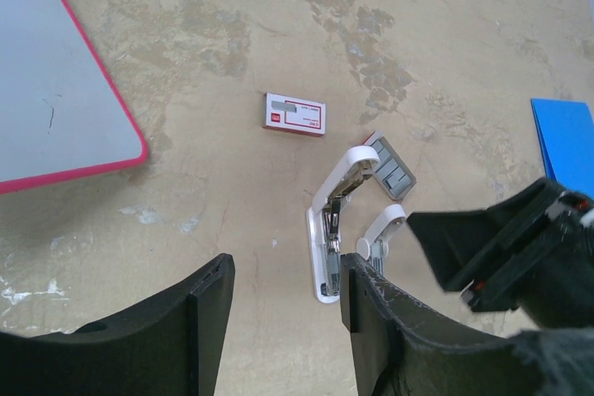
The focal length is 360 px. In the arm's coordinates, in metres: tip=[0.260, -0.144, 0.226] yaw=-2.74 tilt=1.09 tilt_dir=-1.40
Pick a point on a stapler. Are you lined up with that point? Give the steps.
Stapler: at (327, 248)
Going straight down, the gripper lands at: (212, 269)
Offset right in the picture ≈ 0.110 m
Offset up in the picture ≈ 0.022 m
Picture right, in the arm's axes = (cos(yaw), sin(yaw)) = (cos(-2.74), sin(-2.74)) = (-0.920, -0.391)
Picture up, in the arm's axes = (-sin(yaw), cos(yaw)) = (0.391, -0.920)
Move = offset right * picture right + offset up * picture up = 0.110 * (-0.920, -0.391) + 0.022 * (0.391, -0.920) = (-0.093, -0.063) m
Target = tip + move = (0.260, -0.144) + (-0.093, -0.063) = (0.167, -0.207) m
Distance to move = sqrt((-0.093)^2 + (-0.063)^2) = 0.112 m
Lined up (within 0.02 m)? 0.112 >= 0.02, so no
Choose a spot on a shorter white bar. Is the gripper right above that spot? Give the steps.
Shorter white bar: at (380, 232)
Going straight down, the gripper lands at: (212, 269)
Offset right in the picture ≈ 0.162 m
Offset up in the picture ≈ 0.039 m
Picture right, in the arm's axes = (cos(yaw), sin(yaw)) = (cos(-2.74), sin(-2.74)) = (-0.920, -0.391)
Picture up, in the arm's axes = (-sin(yaw), cos(yaw)) = (0.391, -0.920)
Move = offset right * picture right + offset up * picture up = 0.162 * (-0.920, -0.391) + 0.039 * (0.391, -0.920) = (-0.134, -0.099) m
Target = tip + move = (0.260, -0.144) + (-0.134, -0.099) = (0.126, -0.243) m
Distance to move = sqrt((-0.134)^2 + (-0.099)^2) = 0.167 m
Lined up (within 0.02 m)? 0.167 >= 0.02, so no
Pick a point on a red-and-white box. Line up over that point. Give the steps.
Red-and-white box: at (294, 114)
Going straight down, the gripper lands at: (212, 269)
Offset right in the picture ≈ 0.074 m
Offset up in the picture ≈ 0.165 m
Picture right, in the arm's axes = (cos(yaw), sin(yaw)) = (cos(-2.74), sin(-2.74)) = (-0.920, -0.391)
Picture up, in the arm's axes = (-sin(yaw), cos(yaw)) = (0.391, -0.920)
Move = offset right * picture right + offset up * picture up = 0.074 * (-0.920, -0.391) + 0.165 * (0.391, -0.920) = (-0.004, -0.181) m
Target = tip + move = (0.260, -0.144) + (-0.004, -0.181) = (0.256, -0.325) m
Distance to move = sqrt((-0.004)^2 + (-0.181)^2) = 0.181 m
Lined up to begin with (within 0.02 m)? 0.181 >= 0.02, so no
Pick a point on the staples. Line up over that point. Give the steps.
Staples: at (391, 169)
Going straight down, the gripper lands at: (212, 269)
Offset right in the picture ≈ 0.207 m
Offset up in the picture ≈ 0.123 m
Picture right, in the arm's axes = (cos(yaw), sin(yaw)) = (cos(-2.74), sin(-2.74)) = (-0.920, -0.391)
Picture up, in the arm's axes = (-sin(yaw), cos(yaw)) = (0.391, -0.920)
Move = offset right * picture right + offset up * picture up = 0.207 * (-0.920, -0.391) + 0.123 * (0.391, -0.920) = (-0.142, -0.194) m
Target = tip + move = (0.260, -0.144) + (-0.142, -0.194) = (0.118, -0.338) m
Distance to move = sqrt((-0.142)^2 + (-0.194)^2) = 0.240 m
Lined up to begin with (within 0.02 m)? 0.240 >= 0.02, so no
